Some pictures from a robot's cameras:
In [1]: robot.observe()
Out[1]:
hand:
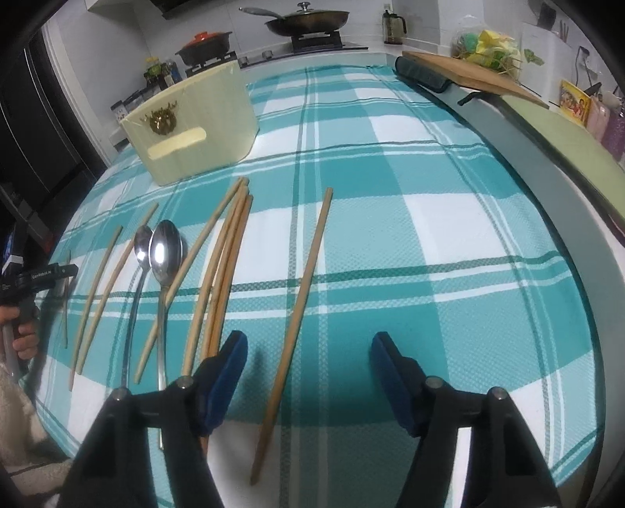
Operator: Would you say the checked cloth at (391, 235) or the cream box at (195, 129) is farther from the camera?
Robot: cream box
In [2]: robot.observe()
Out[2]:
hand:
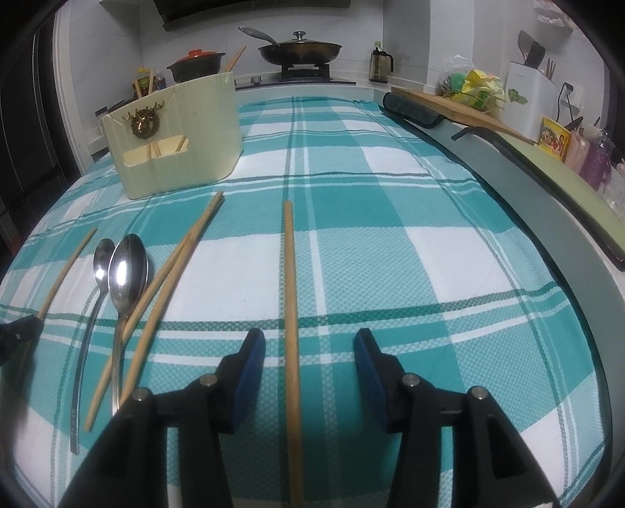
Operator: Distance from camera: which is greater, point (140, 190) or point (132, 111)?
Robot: point (140, 190)
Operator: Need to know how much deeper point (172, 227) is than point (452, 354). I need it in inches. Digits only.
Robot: 3.3
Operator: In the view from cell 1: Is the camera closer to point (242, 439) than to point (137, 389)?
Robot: Yes.
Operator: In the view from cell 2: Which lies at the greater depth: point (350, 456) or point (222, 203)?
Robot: point (222, 203)
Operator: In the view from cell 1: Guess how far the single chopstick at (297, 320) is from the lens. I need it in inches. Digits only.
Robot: 6.0
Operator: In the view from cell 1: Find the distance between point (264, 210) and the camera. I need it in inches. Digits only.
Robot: 8.4
